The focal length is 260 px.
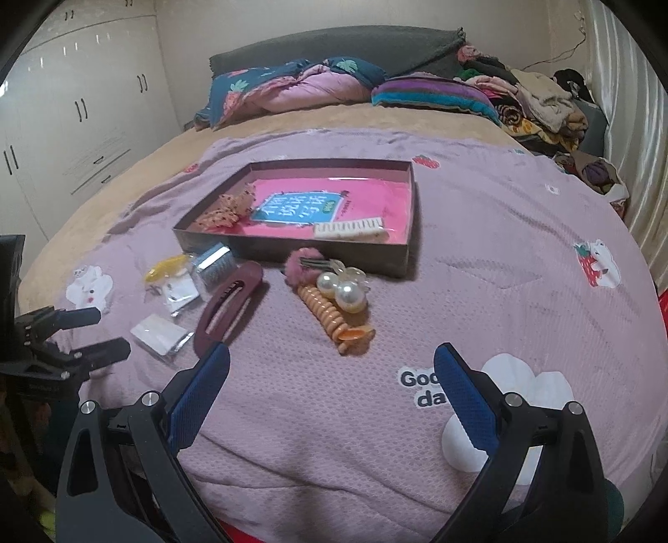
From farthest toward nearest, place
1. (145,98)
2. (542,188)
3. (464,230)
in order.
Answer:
1. (145,98)
2. (542,188)
3. (464,230)

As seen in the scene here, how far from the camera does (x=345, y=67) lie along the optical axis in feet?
3.283

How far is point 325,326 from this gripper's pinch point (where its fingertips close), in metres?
0.082

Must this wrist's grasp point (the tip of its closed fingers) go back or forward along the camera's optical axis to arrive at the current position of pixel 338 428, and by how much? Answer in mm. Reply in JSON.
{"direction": "forward", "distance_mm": 26}

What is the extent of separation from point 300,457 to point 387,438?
61 mm

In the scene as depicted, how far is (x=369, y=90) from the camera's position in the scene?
108.2 cm

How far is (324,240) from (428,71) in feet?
6.631

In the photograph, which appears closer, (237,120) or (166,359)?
(166,359)

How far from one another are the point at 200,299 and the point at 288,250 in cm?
11.2

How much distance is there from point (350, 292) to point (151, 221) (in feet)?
1.461

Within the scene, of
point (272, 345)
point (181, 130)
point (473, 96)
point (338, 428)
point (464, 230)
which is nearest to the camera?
point (338, 428)

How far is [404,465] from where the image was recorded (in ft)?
0.433

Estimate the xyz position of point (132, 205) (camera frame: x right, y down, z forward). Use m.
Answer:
(-0.445, -0.155, 0.429)

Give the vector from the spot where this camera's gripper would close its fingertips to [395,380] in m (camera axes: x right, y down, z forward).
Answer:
(0.047, 0.042, 0.047)

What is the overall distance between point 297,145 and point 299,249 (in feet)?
1.418

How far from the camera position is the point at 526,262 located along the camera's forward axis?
0.758ft

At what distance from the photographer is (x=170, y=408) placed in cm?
6.1

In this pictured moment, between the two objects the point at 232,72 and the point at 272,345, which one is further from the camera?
the point at 232,72

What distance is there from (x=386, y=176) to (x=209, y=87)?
8.599 ft

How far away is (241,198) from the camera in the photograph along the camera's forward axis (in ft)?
1.117

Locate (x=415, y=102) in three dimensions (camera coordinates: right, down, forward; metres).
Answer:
(0.384, -0.786, 0.936)

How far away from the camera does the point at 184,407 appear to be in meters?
0.065

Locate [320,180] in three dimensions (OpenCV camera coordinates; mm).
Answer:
(-20, -163, 423)

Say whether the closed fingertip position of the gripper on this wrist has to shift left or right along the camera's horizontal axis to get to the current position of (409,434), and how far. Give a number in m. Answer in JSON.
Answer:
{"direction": "right", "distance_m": 0.053}

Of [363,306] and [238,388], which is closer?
[238,388]

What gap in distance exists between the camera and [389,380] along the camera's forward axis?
0.177 meters

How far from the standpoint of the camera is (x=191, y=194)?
44.4cm
